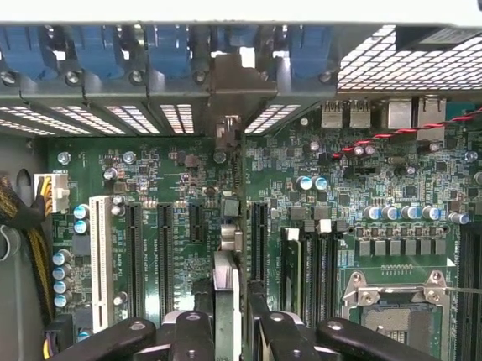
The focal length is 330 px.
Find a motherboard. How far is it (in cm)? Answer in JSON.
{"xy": [350, 236], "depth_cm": 22.1}
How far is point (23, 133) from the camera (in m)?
0.177
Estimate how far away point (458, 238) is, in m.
0.224
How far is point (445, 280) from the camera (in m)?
0.225
